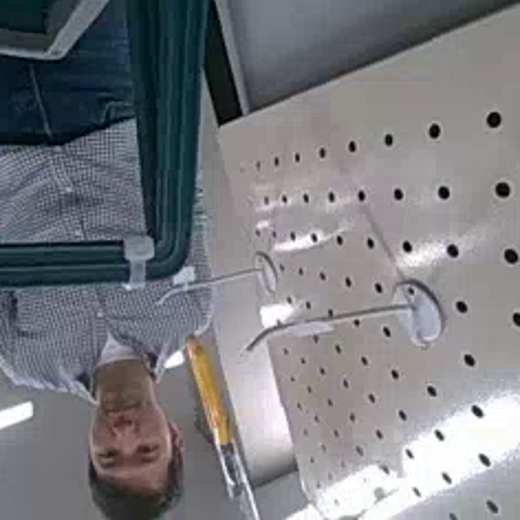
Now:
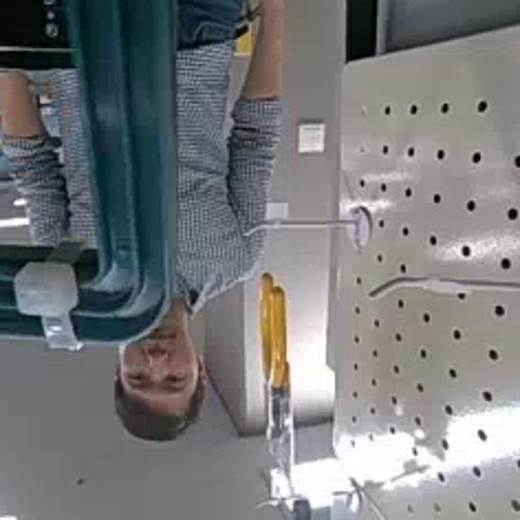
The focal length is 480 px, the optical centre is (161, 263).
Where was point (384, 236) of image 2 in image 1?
[287, 279]
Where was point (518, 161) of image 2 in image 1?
[360, 196]
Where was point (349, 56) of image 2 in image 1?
[221, 121]
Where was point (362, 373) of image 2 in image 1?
[305, 411]
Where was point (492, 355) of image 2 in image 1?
[394, 375]
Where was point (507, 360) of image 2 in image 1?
[406, 377]
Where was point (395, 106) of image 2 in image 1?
[263, 161]
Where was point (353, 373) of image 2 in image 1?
[299, 413]
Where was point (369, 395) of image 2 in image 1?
[316, 432]
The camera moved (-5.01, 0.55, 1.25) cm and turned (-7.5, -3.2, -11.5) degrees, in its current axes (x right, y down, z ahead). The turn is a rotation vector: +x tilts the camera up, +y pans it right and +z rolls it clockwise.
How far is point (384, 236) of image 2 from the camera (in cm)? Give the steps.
Match in image 1: (287, 279)
Lens distortion: small
With the camera's turn undone = (287, 279) rotated by (7.5, 3.2, 11.5) degrees = (317, 244)
Shift in x = 317 − 384 = -67 px
Pixels from centre = 317 − 161 = 156 px
Depth = (focal length × move right − pixels from centre × move ahead) / shift = (480 × (-5.01) − 156 × 1.25) / (-67) = (-2404.8 − 195) / (-67) = -2599.8 / (-67) = 38.8 cm
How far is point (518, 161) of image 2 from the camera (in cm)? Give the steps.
Match in image 1: (360, 196)
Lens distortion: small
With the camera's turn undone = (360, 196) rotated by (7.5, 3.2, 11.5) degrees = (413, 175)
Shift in x = 413 − 518 = -105 px
Pixels from centre = 413 − 161 = 252 px
Depth = (focal length × move right − pixels from centre × move ahead) / shift = (480 × (-5.01) − 252 × 1.25) / (-105) = (-2404.8 − 315) / (-105) = -2719.8 / (-105) = 25.9 cm
